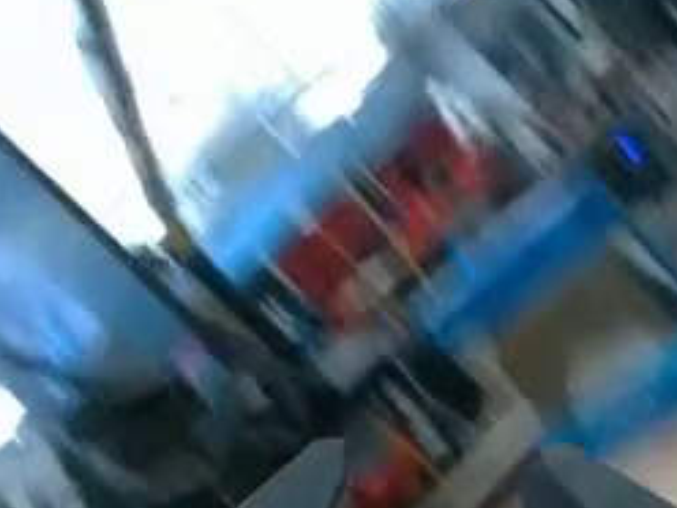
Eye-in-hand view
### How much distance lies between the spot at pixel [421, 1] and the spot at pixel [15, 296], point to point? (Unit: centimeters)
Roughly 380.1 cm.

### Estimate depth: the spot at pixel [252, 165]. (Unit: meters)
Roughly 4.561 m.

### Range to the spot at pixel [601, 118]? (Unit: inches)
Roughly 184.0 in.

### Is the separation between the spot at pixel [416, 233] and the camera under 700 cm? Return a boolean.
True

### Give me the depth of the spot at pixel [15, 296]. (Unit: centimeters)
Roughly 130.4 cm.

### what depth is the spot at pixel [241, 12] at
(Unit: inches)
Roughly 177.9 in.

